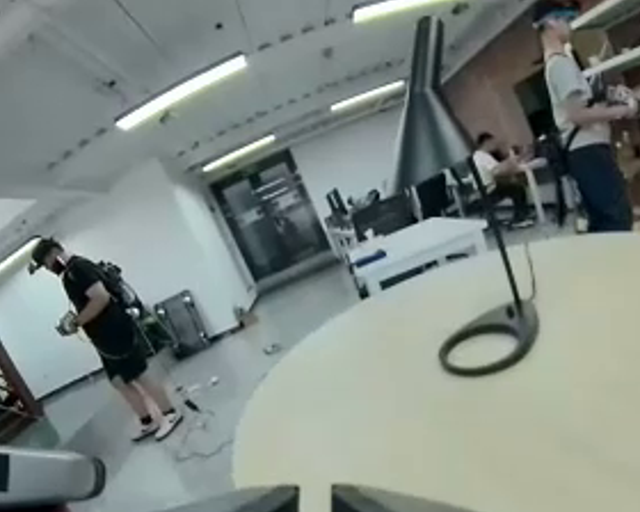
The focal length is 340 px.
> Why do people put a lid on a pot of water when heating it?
A lid traps heat and steam, so the water boils sooner.
> Pixel (204,300) vs pixel (94,85), which is nearer the lens?
Pixel (94,85)
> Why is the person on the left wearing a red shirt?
The shirt is actually black.
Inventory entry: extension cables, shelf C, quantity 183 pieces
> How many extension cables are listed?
The entry lists 183 pieces.
> Which sits in front relative to the camera, pixel (298,403) or the lamp @ (490,346)?
The lamp @ (490,346)
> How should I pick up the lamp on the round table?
Grip its thin stem, keeping it upright
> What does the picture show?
A tilted view of a workroom with a dark lamp on a pale round table, people wearing headgear and holding devices, and someone seated at a desk in the back.
